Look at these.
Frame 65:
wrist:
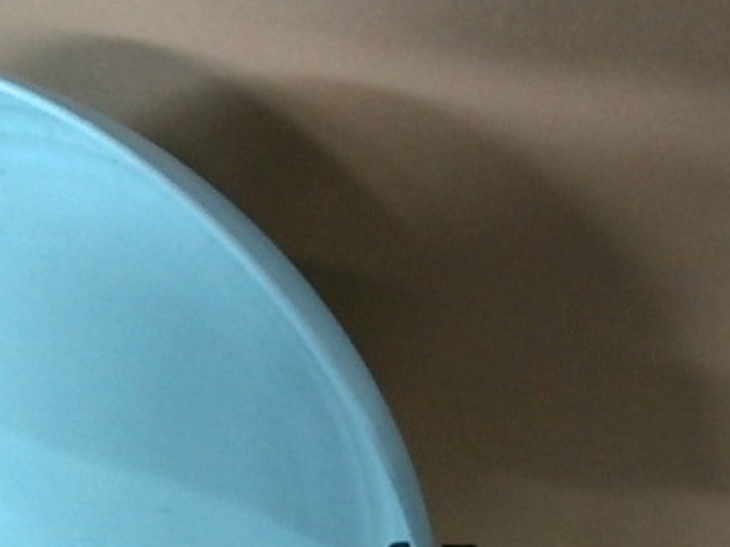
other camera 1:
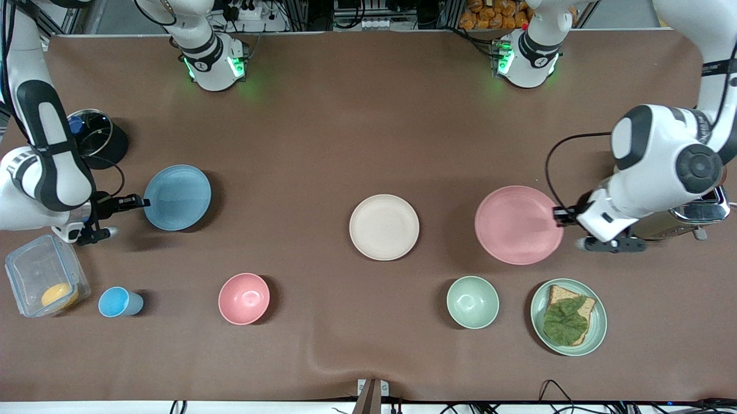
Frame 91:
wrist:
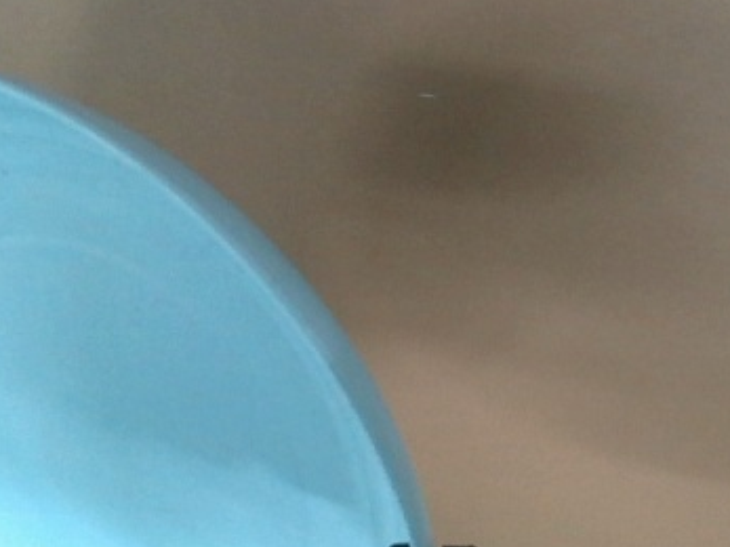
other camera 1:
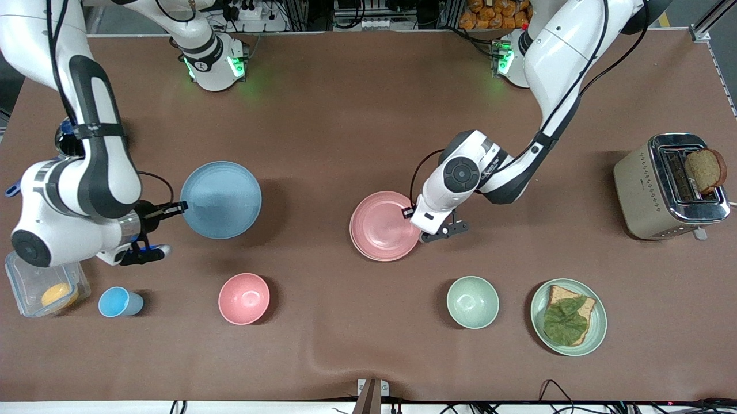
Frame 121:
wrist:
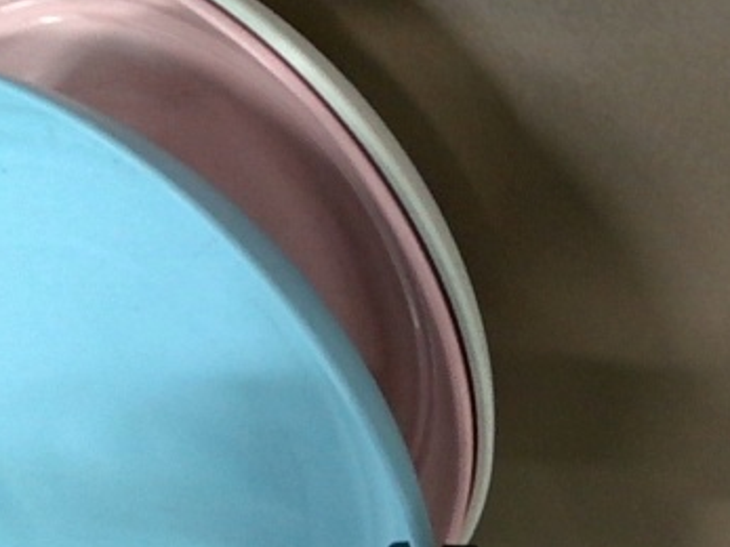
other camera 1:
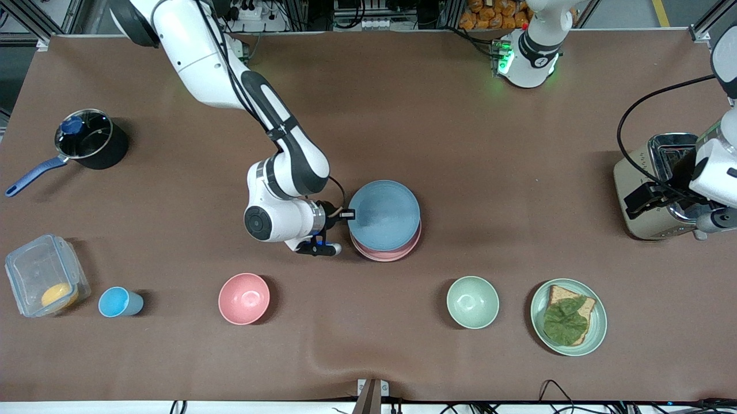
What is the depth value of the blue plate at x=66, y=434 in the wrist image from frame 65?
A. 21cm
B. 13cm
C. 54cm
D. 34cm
A. 21cm
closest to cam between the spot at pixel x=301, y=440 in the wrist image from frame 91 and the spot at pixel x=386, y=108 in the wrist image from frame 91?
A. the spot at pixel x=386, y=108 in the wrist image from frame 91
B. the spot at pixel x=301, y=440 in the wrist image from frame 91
B. the spot at pixel x=301, y=440 in the wrist image from frame 91
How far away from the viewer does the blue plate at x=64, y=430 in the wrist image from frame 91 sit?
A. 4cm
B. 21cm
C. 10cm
B. 21cm
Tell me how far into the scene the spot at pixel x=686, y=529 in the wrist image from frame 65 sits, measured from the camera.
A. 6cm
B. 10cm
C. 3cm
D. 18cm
D. 18cm
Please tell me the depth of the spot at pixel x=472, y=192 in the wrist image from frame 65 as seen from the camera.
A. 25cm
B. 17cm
B. 17cm
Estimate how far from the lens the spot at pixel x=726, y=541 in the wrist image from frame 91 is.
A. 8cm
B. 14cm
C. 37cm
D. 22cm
C. 37cm
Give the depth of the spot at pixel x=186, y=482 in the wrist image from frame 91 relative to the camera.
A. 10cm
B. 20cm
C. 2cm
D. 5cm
B. 20cm
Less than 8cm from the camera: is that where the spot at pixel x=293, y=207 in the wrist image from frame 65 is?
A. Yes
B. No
B. No
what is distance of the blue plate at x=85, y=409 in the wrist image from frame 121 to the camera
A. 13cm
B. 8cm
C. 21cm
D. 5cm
C. 21cm
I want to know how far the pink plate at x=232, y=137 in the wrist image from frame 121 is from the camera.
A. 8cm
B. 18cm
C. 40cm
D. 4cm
B. 18cm
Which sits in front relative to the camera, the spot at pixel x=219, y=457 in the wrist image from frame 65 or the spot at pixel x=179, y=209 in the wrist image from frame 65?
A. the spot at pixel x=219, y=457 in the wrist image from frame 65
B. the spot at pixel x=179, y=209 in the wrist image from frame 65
B. the spot at pixel x=179, y=209 in the wrist image from frame 65
